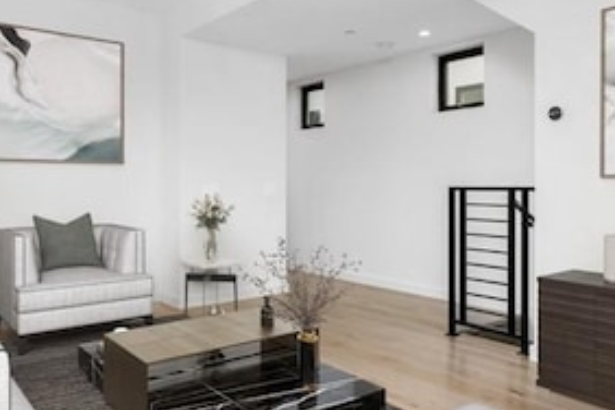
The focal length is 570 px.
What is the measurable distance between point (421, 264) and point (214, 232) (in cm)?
220

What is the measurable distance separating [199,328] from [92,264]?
1.74 m

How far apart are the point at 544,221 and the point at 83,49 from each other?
4009 millimetres

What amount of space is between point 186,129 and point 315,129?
240 centimetres

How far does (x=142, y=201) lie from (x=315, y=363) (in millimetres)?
3104

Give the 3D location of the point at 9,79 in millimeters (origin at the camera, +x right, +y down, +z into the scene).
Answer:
(-2495, -1053, 4549)

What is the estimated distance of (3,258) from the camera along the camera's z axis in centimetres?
415

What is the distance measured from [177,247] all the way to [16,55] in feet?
7.18

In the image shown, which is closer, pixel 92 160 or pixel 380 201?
pixel 92 160

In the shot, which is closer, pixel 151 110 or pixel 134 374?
pixel 134 374

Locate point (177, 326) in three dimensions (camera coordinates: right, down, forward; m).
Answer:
(-0.74, 0.67, 3.19)

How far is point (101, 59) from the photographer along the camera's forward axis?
5.04 m

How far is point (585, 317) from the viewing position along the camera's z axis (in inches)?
128

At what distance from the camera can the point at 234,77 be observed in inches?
219

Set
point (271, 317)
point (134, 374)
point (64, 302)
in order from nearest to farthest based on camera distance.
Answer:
point (134, 374) → point (271, 317) → point (64, 302)

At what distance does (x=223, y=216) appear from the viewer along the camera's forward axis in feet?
17.1

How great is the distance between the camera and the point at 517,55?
5.01 metres

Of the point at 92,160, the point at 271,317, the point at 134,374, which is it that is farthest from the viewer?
the point at 92,160

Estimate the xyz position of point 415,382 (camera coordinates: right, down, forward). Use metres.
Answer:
(0.62, 1.03, 3.46)

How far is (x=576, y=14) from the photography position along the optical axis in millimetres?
3588

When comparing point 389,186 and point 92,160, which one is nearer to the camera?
point 92,160

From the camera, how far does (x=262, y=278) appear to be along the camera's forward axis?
227 inches

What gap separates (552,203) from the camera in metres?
3.78
